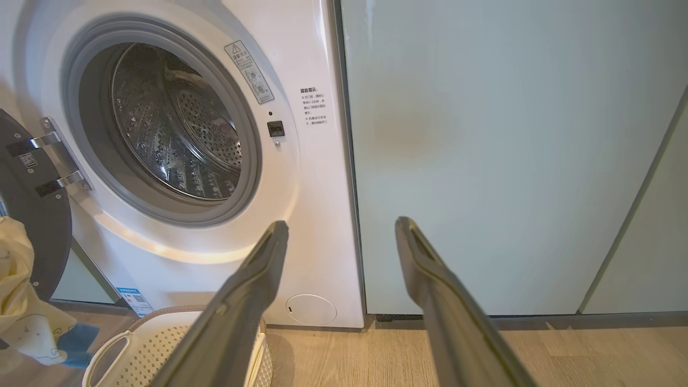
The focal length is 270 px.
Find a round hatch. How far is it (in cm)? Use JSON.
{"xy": [310, 309], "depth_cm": 56.5}
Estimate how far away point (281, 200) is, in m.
0.45
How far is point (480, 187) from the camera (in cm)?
38.4
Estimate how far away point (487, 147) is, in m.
0.35
